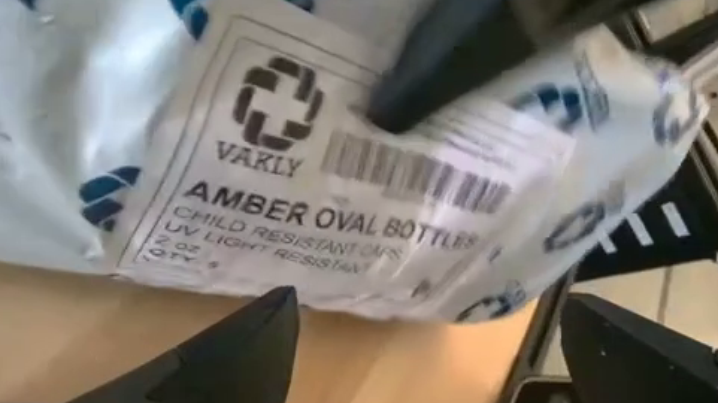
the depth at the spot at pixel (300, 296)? approximately 13.7 cm
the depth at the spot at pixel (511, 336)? approximately 24.3 cm
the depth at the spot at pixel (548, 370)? approximately 25.0 cm
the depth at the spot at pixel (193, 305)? approximately 14.7 cm
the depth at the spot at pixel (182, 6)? approximately 8.6 cm
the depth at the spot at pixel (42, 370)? approximately 12.0 cm
